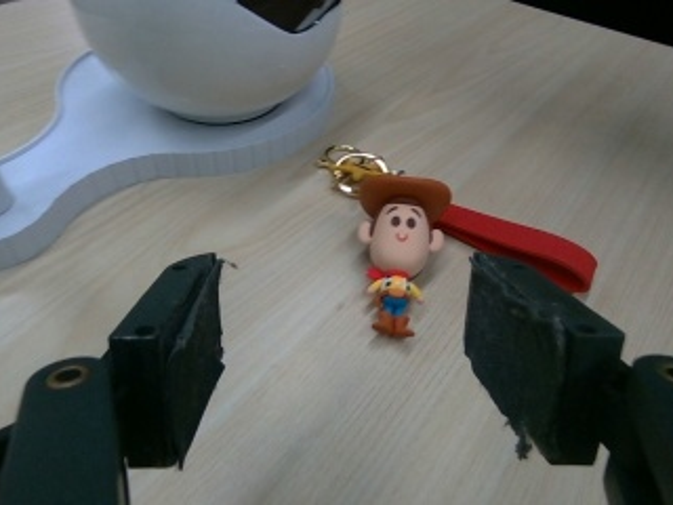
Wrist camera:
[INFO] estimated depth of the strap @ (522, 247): 8.0 inches
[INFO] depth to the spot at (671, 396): 2.4 inches
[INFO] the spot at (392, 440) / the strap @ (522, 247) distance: 4.1 inches
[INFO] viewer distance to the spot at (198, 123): 9.7 inches
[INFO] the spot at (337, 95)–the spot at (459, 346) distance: 7.6 inches
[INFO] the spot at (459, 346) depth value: 7.1 inches
